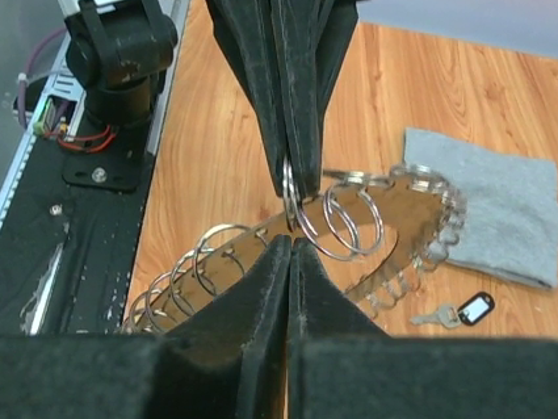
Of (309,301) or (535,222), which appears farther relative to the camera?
(535,222)

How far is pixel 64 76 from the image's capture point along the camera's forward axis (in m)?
0.57

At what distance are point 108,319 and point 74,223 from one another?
98mm

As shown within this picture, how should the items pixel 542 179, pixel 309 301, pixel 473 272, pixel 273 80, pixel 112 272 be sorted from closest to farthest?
pixel 309 301 → pixel 273 80 → pixel 112 272 → pixel 473 272 → pixel 542 179

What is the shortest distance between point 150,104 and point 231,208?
0.465 feet

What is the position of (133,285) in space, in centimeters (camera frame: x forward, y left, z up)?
(46.4, 12.8, -6.7)

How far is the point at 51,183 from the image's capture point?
50.0cm

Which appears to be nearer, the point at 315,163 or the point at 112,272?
the point at 315,163

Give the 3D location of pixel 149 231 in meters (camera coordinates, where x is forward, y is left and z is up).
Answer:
(0.495, 0.122, -0.021)

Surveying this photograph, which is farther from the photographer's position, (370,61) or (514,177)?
(370,61)

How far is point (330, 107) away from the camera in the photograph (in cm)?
62.1

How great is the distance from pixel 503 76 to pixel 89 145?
568 millimetres

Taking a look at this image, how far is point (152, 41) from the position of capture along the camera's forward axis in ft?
1.45

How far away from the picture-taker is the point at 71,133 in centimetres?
53.2

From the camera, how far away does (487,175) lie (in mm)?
559

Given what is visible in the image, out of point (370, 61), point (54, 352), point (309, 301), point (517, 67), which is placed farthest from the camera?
point (517, 67)

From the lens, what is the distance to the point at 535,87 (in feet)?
2.35

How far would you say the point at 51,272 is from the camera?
0.46 meters

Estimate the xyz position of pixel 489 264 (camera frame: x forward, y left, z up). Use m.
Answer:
(0.515, -0.216, -0.057)

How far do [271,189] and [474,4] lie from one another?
1.572 feet

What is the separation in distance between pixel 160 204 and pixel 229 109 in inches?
5.83

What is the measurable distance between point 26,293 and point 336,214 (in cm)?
37.7

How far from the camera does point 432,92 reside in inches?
26.39
